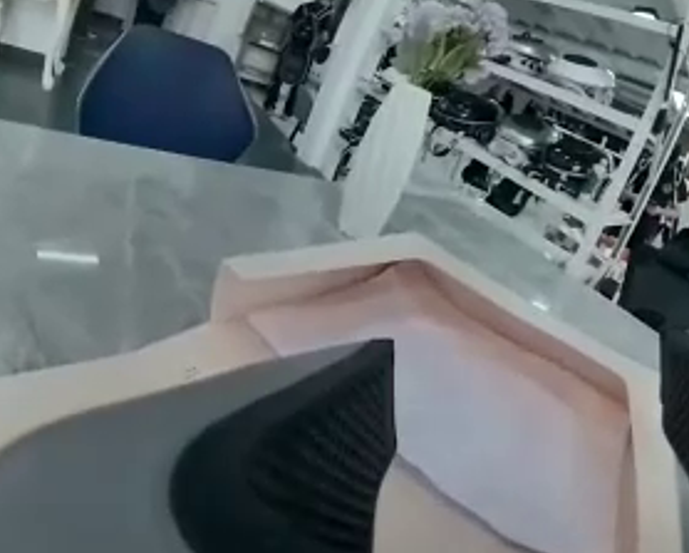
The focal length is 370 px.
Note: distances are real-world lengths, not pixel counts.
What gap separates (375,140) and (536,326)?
0.939 ft

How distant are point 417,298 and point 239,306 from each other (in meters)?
0.17

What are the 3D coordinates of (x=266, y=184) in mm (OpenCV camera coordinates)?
(-116, -126, 568)

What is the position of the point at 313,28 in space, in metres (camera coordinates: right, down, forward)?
(-0.565, -2.719, 3.890)

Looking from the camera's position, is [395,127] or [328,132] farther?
[328,132]

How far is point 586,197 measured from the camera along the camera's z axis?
4.237 ft

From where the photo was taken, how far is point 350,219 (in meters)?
0.51

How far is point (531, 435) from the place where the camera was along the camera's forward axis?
10.28 inches

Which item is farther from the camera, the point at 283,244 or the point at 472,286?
the point at 283,244

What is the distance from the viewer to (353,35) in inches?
90.21

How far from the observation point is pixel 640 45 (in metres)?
1.11

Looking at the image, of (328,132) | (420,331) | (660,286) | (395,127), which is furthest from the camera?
(328,132)

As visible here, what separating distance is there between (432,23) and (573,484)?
1.488 ft

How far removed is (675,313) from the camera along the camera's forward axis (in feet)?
3.31

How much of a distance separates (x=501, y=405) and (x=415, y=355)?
0.263 ft

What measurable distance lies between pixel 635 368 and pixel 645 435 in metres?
0.11

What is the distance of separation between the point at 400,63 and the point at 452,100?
162.1cm

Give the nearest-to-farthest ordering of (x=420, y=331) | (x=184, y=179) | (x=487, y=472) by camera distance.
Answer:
(x=487, y=472) < (x=420, y=331) < (x=184, y=179)

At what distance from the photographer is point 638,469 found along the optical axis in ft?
0.62

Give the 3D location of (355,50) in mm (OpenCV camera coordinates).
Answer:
(-27, -1482, 2315)

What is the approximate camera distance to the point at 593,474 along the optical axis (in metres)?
0.23

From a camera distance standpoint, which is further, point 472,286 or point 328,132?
point 328,132

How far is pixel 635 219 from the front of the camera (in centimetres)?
148.3
